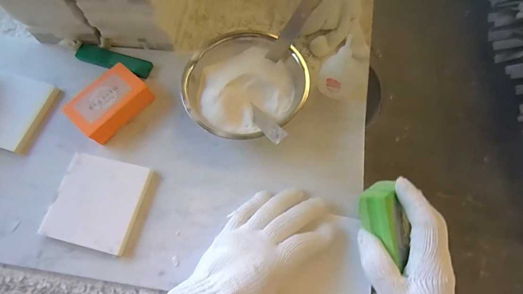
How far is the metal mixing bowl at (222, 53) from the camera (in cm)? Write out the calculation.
Endpoints: (180, 84), (310, 84)
Actual size ≈ 16.5 cm
Apparent size = 310 - 180 = 130 px
Focal length ≈ 300 px
Depth = focal length * actual size / apparent size = 300 * 16.5 / 130 = 38.1 cm
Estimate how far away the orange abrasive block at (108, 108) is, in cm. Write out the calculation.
Endpoints: (78, 128), (137, 76)
Actual size ≈ 10.2 cm
Apparent size = sqrt((137 - 78)^2 + (128 - 76)^2) = 79 px
Depth = focal length * actual size / apparent size = 300 * 10.2 / 79 = 38.7 cm
